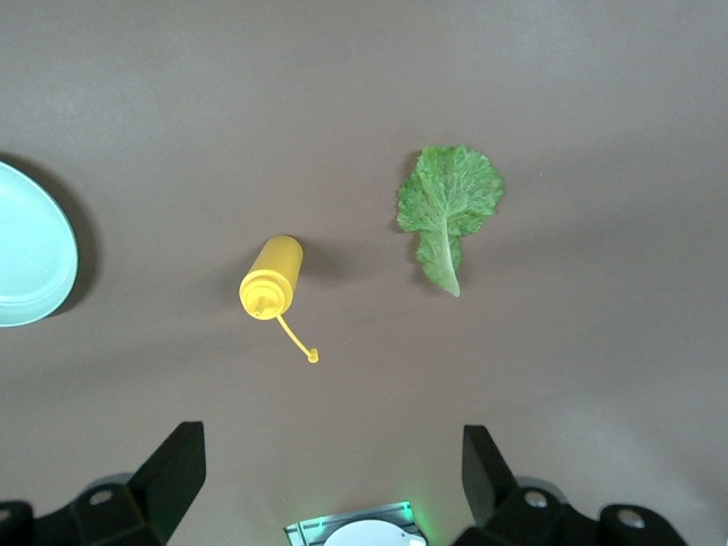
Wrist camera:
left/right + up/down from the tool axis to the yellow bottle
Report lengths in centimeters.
left by 7.2 / up by 2.6
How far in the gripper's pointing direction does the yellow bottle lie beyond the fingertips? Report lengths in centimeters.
22.7
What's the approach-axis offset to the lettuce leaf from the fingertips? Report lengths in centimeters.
34.5
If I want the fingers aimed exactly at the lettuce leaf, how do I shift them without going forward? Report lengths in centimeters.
right by 10.9 / up by 11.3
